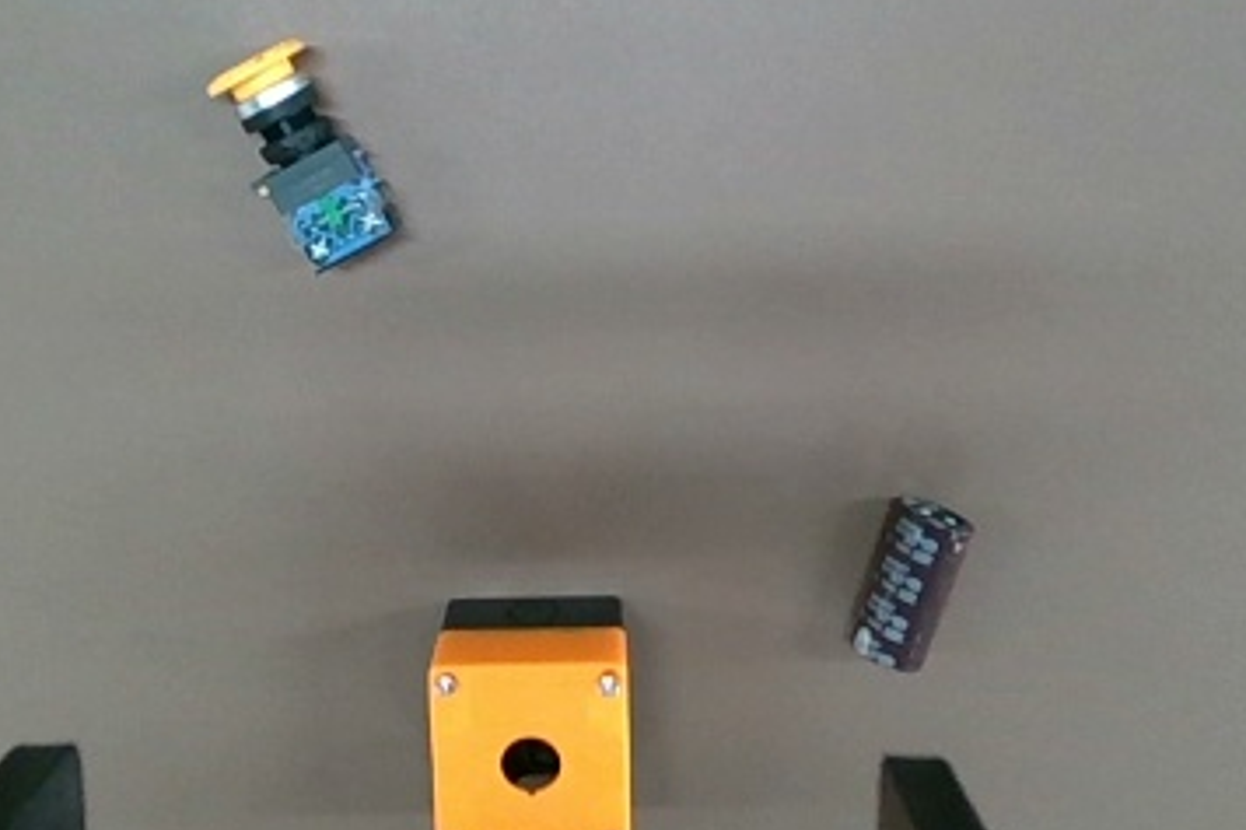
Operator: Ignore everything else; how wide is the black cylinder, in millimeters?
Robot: 33
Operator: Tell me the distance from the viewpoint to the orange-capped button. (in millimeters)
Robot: 487
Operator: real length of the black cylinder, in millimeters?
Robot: 65
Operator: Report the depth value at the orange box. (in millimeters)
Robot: 502
